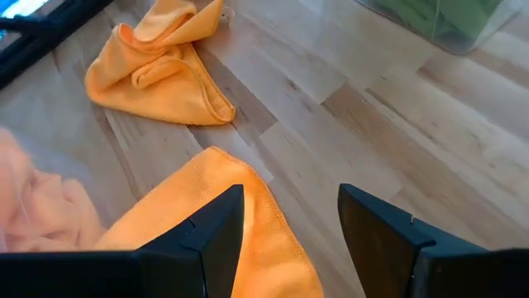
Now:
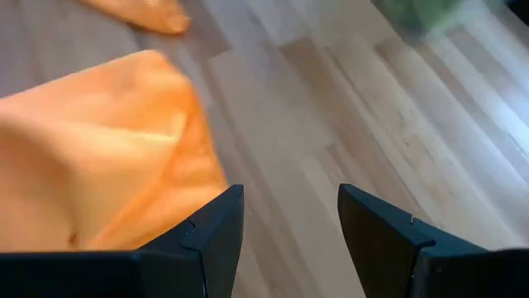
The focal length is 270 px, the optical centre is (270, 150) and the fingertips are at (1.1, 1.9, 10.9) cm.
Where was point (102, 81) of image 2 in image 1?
[180, 186]
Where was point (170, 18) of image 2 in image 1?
[219, 111]
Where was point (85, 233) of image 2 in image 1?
out of view
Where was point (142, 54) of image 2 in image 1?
[205, 153]
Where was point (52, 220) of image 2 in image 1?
out of view
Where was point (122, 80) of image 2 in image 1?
[195, 182]
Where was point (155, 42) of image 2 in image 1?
[212, 135]
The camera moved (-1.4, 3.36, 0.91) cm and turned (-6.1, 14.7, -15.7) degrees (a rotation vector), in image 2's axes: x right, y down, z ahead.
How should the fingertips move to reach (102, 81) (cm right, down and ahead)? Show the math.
In image 1: (180, 186)
Lens distortion: small
With the camera's turn undone = (180, 186) rotated by (6.1, -14.7, 15.7) degrees = (92, 121)
Parallax in y = 121 - 81 = 40 px
Pixels from centre = 121 - 150 = -29 px
Depth = (focal length · move down - pixels from centre · move ahead) / parallax = (270 · 3.36 - (-29) · 0.91) / 40 = (907.2 - (-26.39)) / 40 = 933.59 / 40 = 23.3 cm
Right of the camera ≈ -14.7 cm
Down from the camera ≈ -6.0 cm
From the fingertips = (right, down, depth) - fingertips = (-14.7, -6.0, 23.3) - (1.1, 1.9, 10.9) = (-15.8, -7.9, 12.4) cm
Between the fingers? no
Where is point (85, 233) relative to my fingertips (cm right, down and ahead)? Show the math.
In image 1: out of view, so can't triangulate
Estimated depth ≈ 17.4 cm
Right of the camera ≈ -12.1 cm
Down from the camera ≈ 5.4 cm
From the fingertips = (right, down, depth) - fingertips = (-12.1, 5.4, 17.4) - (1.1, 1.9, 10.9) = (-13.2, 3.5, 6.5) cm
Between the fingers? no
